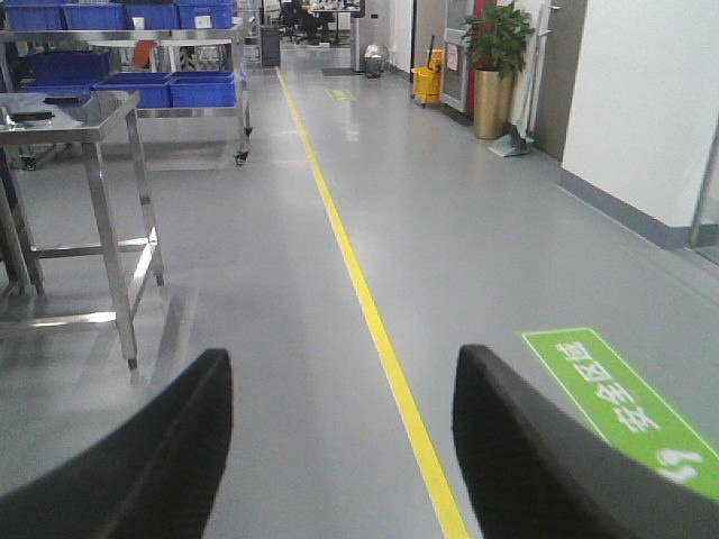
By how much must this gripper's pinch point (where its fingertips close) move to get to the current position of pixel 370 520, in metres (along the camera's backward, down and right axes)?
(-1.111, 0.575, 0.044)

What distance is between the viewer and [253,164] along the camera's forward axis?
3828 mm

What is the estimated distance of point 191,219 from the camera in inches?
115.11

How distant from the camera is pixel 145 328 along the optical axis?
2000 mm

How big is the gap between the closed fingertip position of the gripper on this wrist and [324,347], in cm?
180.0

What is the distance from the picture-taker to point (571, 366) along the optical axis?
5.925ft

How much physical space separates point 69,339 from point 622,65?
9.186 feet

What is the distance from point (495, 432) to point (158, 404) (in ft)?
0.188

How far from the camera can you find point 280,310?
2106 mm

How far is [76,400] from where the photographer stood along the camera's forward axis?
1.655 m

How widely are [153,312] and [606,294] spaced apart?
5.785 ft

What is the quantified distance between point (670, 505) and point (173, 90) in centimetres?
396.9

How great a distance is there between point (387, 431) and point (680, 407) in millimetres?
878

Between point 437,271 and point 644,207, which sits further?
point 644,207

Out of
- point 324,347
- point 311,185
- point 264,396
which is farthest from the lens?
point 311,185

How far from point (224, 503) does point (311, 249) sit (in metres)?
1.405

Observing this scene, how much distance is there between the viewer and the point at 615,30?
286.7 centimetres

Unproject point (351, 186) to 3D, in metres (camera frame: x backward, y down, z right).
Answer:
(-3.409, -0.362, 0.007)

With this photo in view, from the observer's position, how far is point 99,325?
184.4cm

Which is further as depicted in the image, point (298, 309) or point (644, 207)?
point (644, 207)

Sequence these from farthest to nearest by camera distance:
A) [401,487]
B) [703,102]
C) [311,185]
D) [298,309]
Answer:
[311,185], [703,102], [298,309], [401,487]

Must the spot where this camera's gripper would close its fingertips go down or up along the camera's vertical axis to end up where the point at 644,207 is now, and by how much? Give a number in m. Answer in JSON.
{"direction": "up", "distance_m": 0.220}

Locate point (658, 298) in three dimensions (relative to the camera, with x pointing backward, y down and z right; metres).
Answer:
(-2.203, 0.205, 1.210)

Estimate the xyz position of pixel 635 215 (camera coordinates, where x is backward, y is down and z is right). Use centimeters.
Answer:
(-280.8, -15.5, 142.6)

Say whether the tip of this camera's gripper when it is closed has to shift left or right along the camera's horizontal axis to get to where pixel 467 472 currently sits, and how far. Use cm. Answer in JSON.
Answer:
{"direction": "right", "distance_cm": 2.5}

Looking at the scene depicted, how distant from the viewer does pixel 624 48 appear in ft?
9.224
